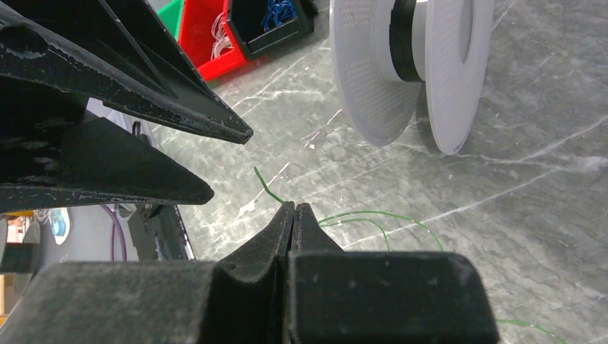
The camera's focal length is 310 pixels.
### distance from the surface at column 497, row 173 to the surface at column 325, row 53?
About 28.3 centimetres.

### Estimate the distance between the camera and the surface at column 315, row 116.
43.0 centimetres from the camera.

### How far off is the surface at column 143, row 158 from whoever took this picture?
15.1 centimetres or so.

